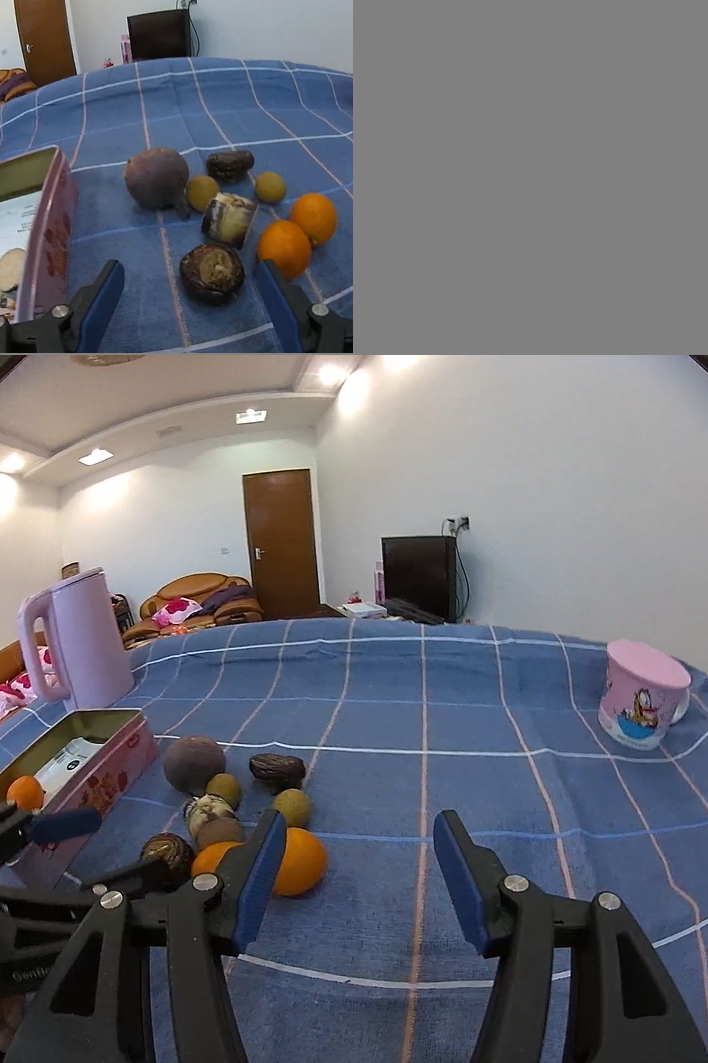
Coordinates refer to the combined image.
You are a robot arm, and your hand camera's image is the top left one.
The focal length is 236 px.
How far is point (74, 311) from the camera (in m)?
0.072
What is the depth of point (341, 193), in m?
0.192
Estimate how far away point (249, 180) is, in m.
0.209
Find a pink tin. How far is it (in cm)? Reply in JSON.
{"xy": [51, 217], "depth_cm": 13.9}
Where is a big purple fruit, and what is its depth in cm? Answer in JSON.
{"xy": [156, 177], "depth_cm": 16.2}
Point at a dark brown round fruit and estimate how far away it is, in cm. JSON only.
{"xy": [211, 273], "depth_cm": 12.3}
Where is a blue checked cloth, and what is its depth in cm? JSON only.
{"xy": [274, 124], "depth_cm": 29.0}
